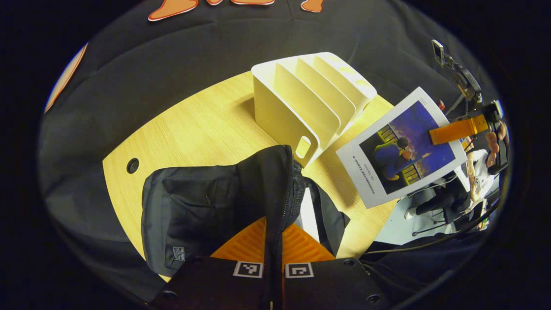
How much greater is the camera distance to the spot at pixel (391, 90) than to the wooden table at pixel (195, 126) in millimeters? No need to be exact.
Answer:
431
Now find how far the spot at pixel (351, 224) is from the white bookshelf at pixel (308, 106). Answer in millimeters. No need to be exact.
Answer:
342
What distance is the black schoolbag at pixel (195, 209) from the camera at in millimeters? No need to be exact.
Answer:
259
